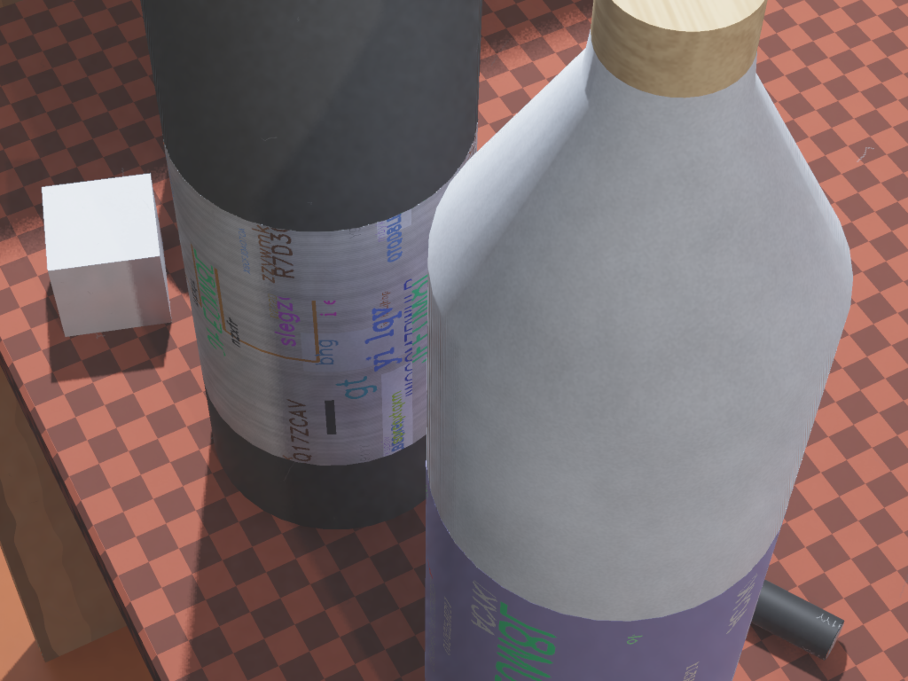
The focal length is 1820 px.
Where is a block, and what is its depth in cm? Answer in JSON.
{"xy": [105, 254], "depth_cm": 62.3}
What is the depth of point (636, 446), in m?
0.35
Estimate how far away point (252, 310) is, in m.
0.51
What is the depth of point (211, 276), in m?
0.52
